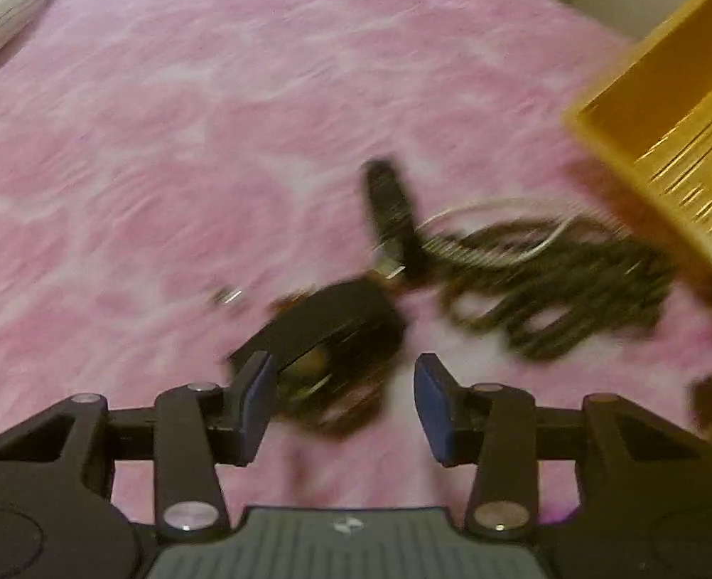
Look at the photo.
Checking: how far is the point at (x=125, y=161) from the point at (x=595, y=200) in centimetres? Return JSON.
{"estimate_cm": 31.9}
Along the viewing direction, how far away is the point at (x=381, y=299) in centimetres? Return JSON.
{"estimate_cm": 20.9}
20 centimetres — is the point at (x=701, y=23) closer than that to the camera? Return JSON.
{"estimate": false}
Which lies at a shorter distance from the camera: the point at (x=520, y=331) or the point at (x=597, y=0)? Return JSON.
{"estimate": "point at (x=520, y=331)"}
